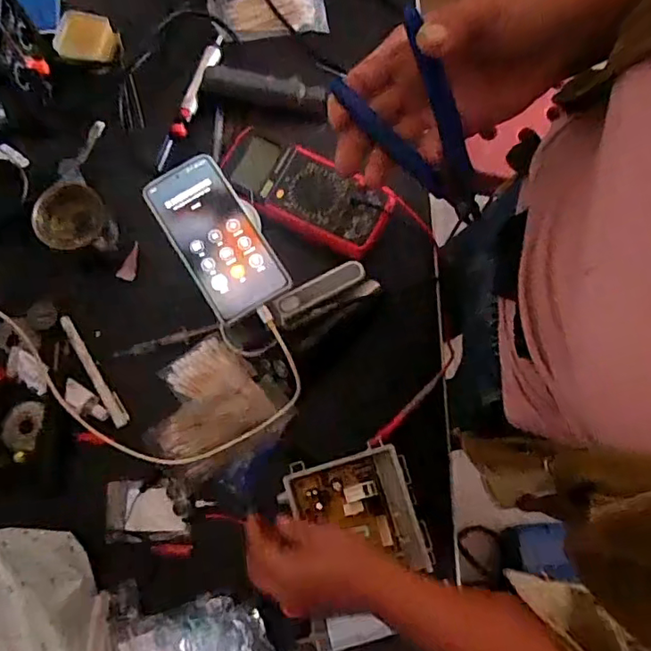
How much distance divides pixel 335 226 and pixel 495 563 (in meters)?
0.906

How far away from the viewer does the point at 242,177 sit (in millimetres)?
591

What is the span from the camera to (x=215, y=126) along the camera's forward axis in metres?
0.631

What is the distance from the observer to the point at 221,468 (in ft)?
1.762

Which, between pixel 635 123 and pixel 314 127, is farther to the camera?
pixel 314 127

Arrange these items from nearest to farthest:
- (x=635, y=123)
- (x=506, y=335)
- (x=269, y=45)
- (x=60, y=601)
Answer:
1. (x=635, y=123)
2. (x=506, y=335)
3. (x=60, y=601)
4. (x=269, y=45)

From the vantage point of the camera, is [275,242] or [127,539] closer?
[127,539]

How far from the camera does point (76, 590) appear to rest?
48.3cm

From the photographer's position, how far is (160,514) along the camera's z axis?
53.7cm

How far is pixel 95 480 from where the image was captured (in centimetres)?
54.0

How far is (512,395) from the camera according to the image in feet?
1.288

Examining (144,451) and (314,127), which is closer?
(144,451)

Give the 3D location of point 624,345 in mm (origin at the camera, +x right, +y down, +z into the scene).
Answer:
(127, 9, 234)

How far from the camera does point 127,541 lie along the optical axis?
0.528 meters

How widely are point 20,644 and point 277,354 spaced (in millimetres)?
307

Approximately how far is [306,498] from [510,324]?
265mm

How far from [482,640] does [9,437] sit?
46.0 cm

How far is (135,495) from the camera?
539 mm

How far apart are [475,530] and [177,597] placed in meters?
0.845

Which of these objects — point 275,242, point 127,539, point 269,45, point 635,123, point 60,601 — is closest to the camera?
point 635,123

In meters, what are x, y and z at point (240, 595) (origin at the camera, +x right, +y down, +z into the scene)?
(-0.080, 0.254, 0.519)

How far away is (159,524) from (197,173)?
1.133 ft

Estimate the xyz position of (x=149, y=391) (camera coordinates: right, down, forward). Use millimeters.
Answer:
(-179, 68, 560)
